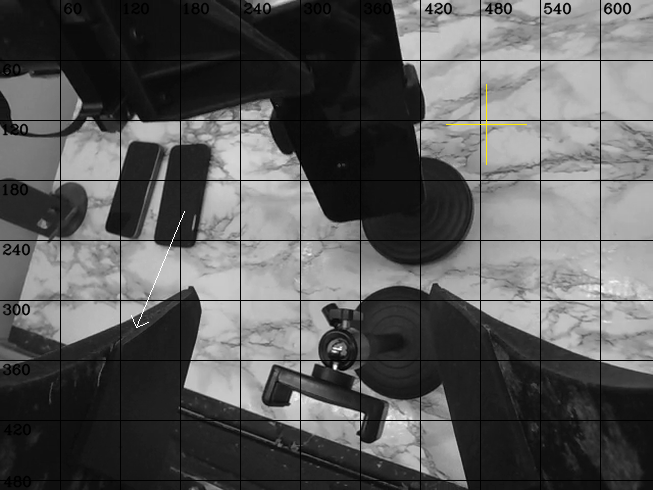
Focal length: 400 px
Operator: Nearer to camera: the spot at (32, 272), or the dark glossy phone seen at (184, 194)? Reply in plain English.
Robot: Looking at the spot at (32, 272) and the dark glossy phone seen at (184, 194), what sits nearer the lens is the dark glossy phone seen at (184, 194).
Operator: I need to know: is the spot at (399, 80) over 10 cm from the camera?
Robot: Yes
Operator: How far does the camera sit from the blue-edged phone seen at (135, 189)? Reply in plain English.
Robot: The blue-edged phone seen at (135, 189) sits 59.2 cm from the camera.
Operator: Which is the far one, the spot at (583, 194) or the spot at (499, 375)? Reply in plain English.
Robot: From the camera's viewpoint, the farther of the spot at (583, 194) and the spot at (499, 375) is the spot at (583, 194).
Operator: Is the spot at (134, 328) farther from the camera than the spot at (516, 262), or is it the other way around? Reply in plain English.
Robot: Of the spot at (134, 328) and the spot at (516, 262), the one farther from the camera is the spot at (516, 262).
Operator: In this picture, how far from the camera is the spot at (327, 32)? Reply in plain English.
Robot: In camera coordinates, the spot at (327, 32) has a depth of 18.7 cm.
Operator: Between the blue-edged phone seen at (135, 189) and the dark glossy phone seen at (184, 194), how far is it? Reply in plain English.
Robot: Straight-line distance, the dark glossy phone seen at (184, 194) to the blue-edged phone seen at (135, 189): 9.4 cm.
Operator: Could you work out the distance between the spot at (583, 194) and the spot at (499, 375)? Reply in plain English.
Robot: The segment joining the spot at (583, 194) and the spot at (499, 375) has a length of 36.2 cm.
